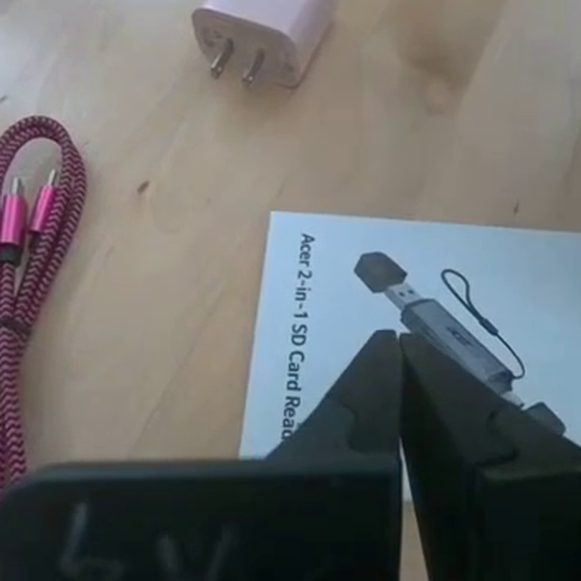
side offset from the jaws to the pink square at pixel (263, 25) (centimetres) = 4 to the left
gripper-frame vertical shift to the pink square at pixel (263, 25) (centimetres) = 7 up
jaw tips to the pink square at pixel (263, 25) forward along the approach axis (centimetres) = 10
